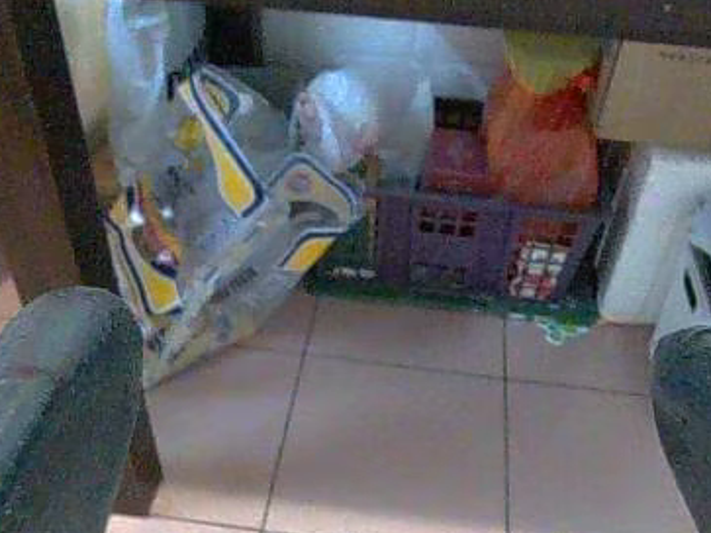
- Work out how far the table leg located at (16,157) is from the camera's viewpoint.
- roughly 0.559 metres
- Work out how far the purple crate located at (476,228) is from the camera's viewpoint.
- roughly 1.057 metres
- Work out how far the spot at (181,351) is from the camera's viewpoint.
- roughly 0.992 metres
- Work out how far the spot at (617,247) is from the camera's viewpoint.
- roughly 1.056 metres
- Work out how far the spot at (367,492) is from the camera's viewpoint.
- roughly 0.906 metres
- Work out how far the spot at (426,232) is from the camera's viewpoint.
- roughly 1.073 metres
